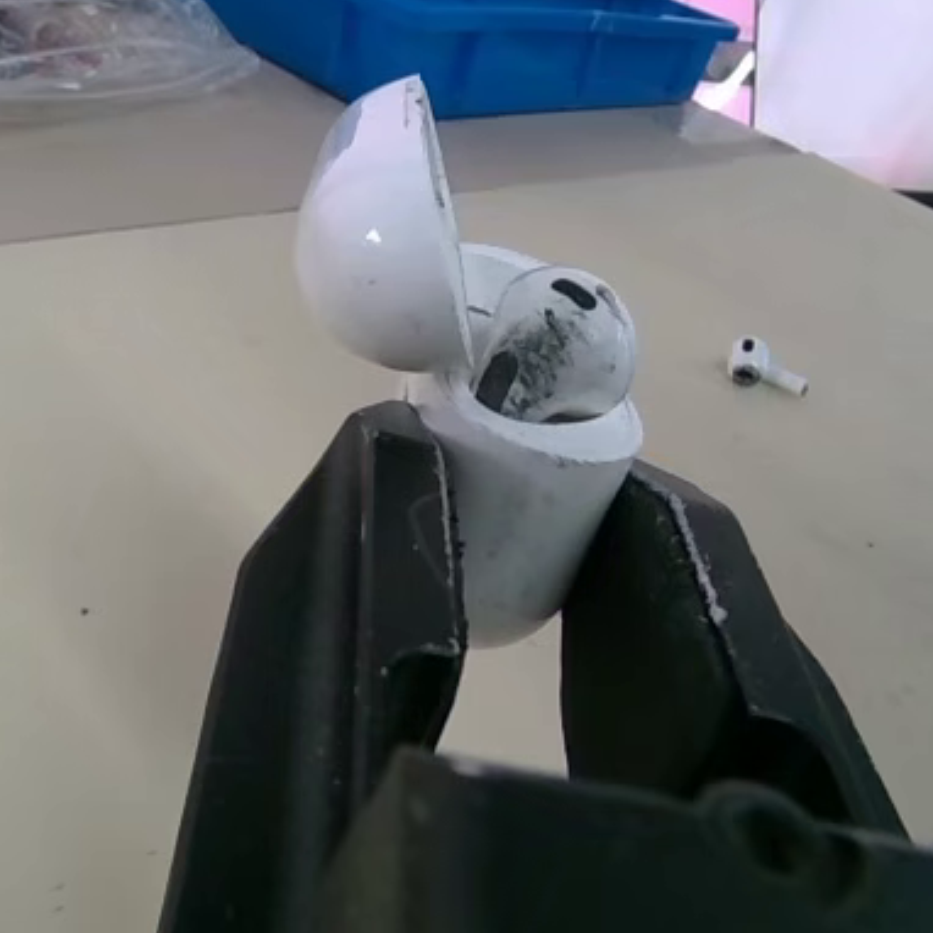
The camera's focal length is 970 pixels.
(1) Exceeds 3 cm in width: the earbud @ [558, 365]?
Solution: No.
